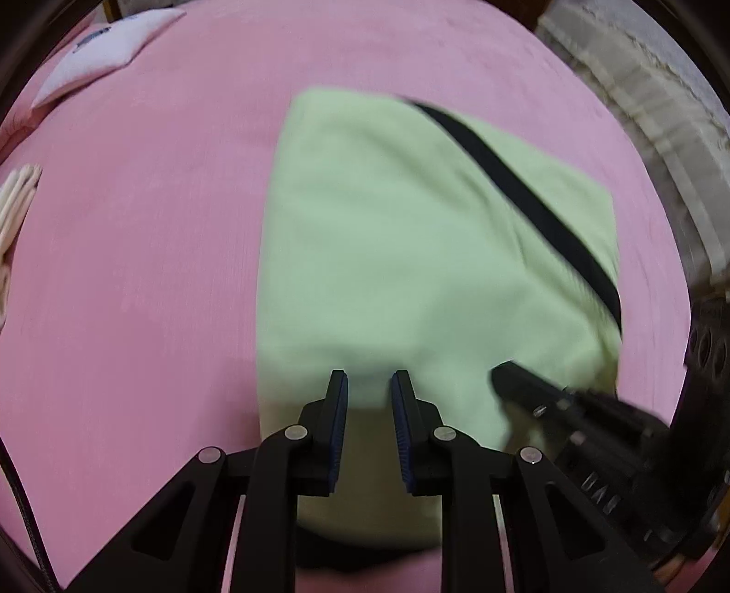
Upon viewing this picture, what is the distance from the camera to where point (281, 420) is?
119mm

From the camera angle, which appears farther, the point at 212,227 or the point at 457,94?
the point at 457,94

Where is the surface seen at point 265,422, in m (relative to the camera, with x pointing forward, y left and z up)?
(0.123, 0.048, -0.060)

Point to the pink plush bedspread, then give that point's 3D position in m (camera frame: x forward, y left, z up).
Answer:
(136, 227), at (0.150, 0.160, 0.051)

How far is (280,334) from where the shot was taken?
0.414 feet

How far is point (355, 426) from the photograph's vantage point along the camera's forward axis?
4.48 inches

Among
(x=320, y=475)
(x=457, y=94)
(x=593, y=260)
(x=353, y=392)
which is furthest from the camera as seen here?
(x=457, y=94)

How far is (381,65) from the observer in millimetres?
238

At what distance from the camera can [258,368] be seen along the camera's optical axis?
128 millimetres

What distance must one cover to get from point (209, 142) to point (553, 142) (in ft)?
1.129

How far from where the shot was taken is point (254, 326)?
0.468ft

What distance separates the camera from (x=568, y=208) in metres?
0.177

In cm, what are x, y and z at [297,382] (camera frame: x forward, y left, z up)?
(12.1, 3.0, -3.8)

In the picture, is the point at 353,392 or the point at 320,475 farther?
the point at 353,392

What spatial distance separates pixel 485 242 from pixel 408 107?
0.113 m

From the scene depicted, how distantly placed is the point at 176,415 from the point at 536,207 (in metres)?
0.264

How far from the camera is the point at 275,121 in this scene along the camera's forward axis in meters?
0.187

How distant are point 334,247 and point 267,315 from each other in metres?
0.046
